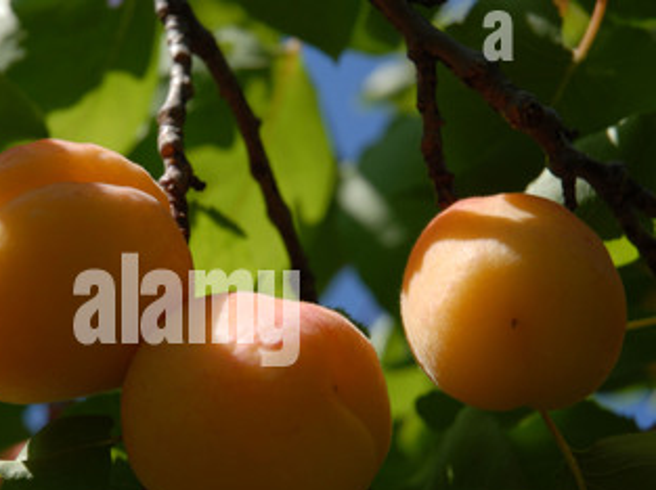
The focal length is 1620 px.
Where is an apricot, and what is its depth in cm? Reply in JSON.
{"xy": [256, 415], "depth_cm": 28.2}
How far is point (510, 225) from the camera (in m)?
0.297
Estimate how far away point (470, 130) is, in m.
0.376
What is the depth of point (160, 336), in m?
0.299
